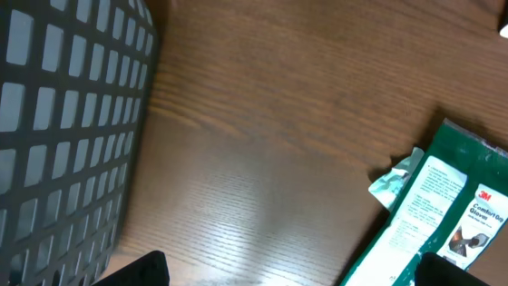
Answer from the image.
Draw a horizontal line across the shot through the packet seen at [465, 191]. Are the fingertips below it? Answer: yes
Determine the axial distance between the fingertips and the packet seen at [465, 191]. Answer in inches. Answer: 8.7 inches
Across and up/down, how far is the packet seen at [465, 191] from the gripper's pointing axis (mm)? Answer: 205 millimeters right and 105 millimeters down
